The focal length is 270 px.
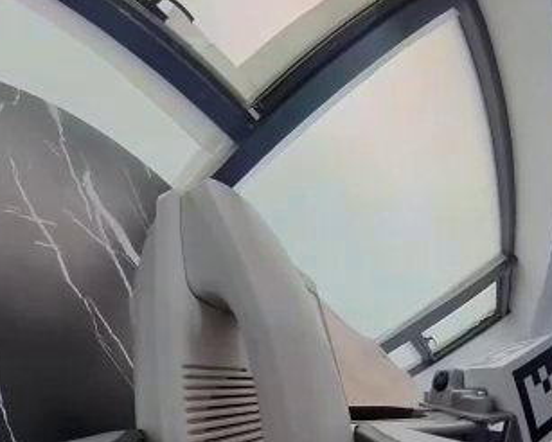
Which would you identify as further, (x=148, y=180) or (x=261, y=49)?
(x=261, y=49)

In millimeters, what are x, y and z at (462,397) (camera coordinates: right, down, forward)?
(139, 116, 147)

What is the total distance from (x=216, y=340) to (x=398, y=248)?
1350 mm

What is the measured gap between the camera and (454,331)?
1984mm

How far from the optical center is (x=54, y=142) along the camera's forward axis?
318mm

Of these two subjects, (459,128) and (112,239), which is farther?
(459,128)

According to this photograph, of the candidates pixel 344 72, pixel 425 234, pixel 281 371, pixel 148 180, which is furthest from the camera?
pixel 425 234

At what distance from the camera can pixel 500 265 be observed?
60.41 inches

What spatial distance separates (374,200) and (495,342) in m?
2.03

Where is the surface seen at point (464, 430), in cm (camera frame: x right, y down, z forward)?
(11.5, 11.2, 11.0)

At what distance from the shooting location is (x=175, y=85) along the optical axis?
27.59 inches

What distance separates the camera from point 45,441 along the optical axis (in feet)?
0.29

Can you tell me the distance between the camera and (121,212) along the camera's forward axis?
0.33 meters

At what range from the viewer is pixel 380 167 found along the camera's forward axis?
105.4 cm

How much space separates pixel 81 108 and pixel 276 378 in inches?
35.26

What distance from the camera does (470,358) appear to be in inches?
75.76

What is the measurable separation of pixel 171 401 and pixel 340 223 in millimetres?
1096

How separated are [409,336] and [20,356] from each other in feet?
6.62

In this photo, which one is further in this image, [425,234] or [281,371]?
[425,234]

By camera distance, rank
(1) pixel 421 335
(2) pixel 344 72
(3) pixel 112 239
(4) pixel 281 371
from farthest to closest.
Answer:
(1) pixel 421 335 → (2) pixel 344 72 → (3) pixel 112 239 → (4) pixel 281 371

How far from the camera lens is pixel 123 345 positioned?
18.6 cm

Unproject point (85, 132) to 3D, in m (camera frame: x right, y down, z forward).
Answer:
(-0.310, -0.166, 0.406)

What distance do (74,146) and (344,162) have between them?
851 mm
